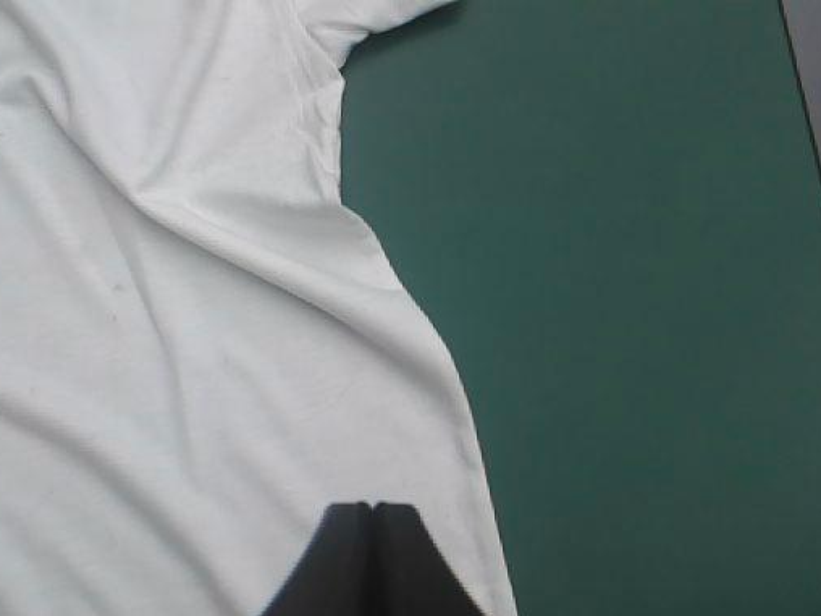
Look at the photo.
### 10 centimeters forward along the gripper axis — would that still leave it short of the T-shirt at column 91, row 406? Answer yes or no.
yes

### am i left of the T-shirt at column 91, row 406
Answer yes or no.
no

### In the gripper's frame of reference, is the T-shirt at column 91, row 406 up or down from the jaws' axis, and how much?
7.7 centimeters down

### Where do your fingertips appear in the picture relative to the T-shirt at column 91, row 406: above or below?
below

